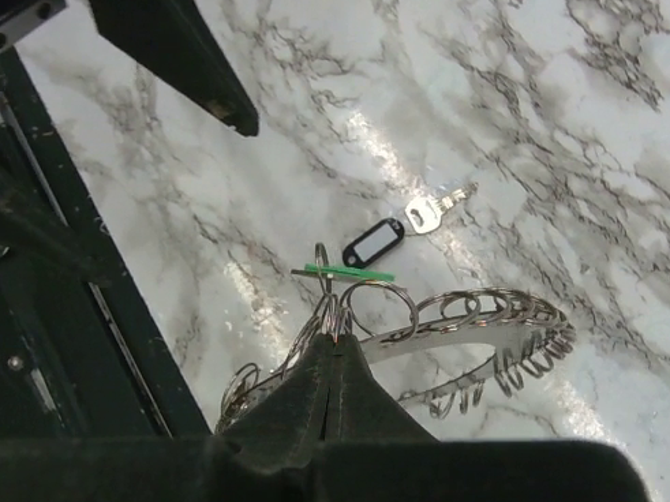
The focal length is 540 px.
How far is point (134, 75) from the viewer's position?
455 millimetres

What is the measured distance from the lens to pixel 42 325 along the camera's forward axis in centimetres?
42.6

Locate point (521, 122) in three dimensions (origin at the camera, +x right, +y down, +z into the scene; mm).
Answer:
(130, -89, 369)

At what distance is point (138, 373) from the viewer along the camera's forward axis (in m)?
0.40

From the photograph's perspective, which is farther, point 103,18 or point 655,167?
point 655,167

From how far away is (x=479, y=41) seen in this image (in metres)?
0.39

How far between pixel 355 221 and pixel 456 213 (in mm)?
71

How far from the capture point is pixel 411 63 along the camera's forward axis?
398 millimetres

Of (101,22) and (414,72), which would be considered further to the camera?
(414,72)

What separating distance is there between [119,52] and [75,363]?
0.26 meters

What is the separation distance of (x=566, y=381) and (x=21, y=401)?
40.1 cm

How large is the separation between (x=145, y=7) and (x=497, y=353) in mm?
273

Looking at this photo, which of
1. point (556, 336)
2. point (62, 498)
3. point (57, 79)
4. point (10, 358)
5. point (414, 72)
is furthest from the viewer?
point (57, 79)

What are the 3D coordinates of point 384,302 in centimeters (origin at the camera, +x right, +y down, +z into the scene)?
(3.4, 3.5, 36.7)

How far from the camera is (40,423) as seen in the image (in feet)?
1.34

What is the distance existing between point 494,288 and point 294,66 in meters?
0.23

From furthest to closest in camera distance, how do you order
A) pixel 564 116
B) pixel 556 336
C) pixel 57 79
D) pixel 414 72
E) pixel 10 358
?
pixel 57 79, pixel 10 358, pixel 414 72, pixel 564 116, pixel 556 336

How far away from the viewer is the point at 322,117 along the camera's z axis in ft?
1.33

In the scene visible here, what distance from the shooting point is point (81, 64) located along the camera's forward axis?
1.543ft

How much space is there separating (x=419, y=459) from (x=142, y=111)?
0.46m

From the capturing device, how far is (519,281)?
348 mm

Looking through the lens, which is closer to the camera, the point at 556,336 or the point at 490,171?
the point at 556,336

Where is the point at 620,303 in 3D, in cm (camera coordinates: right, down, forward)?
(18.2, 3.3, 33.0)
